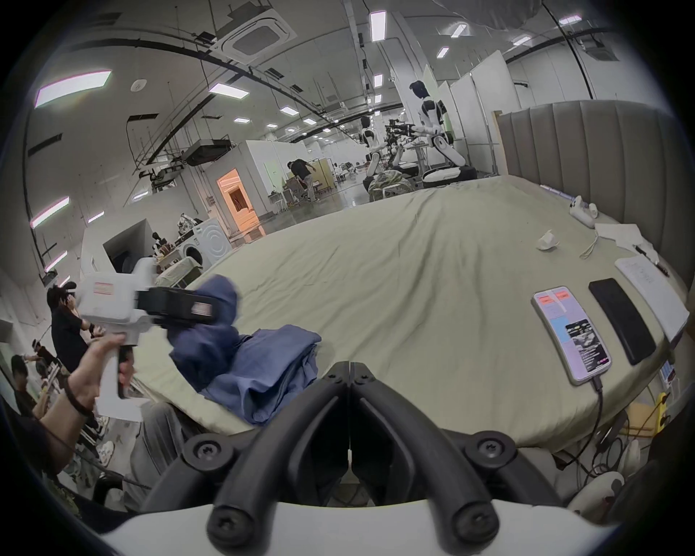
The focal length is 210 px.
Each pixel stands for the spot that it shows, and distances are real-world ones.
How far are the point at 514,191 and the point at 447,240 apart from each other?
500 millimetres

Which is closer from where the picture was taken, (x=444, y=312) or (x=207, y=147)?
(x=444, y=312)

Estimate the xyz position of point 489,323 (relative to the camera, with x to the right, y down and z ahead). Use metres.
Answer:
(0.188, 0.059, 0.226)

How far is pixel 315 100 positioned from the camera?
6.189m

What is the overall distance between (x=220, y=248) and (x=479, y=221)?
10.473 feet

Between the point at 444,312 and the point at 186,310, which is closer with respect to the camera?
the point at 186,310

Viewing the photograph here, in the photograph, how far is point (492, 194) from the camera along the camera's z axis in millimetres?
621

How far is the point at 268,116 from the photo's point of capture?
621.1 centimetres

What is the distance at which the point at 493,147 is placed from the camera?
7.230 ft

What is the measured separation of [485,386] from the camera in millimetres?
164

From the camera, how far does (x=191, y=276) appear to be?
1873 mm

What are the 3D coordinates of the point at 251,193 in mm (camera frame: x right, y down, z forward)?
(-3586, -3180, 6744)

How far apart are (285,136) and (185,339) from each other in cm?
912.3

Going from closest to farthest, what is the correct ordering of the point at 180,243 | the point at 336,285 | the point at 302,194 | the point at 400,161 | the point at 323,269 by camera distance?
the point at 336,285 < the point at 323,269 < the point at 180,243 < the point at 400,161 < the point at 302,194

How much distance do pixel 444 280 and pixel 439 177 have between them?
91.89 inches

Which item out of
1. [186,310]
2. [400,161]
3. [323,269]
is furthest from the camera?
[400,161]

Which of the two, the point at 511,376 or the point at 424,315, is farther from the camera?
the point at 424,315

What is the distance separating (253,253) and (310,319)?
2.616 feet

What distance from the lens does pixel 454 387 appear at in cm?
18.0

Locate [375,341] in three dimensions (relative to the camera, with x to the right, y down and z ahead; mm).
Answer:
(38, 87, 276)

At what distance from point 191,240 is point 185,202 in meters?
5.752

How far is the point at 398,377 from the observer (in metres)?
0.218

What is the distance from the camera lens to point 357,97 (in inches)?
239.68
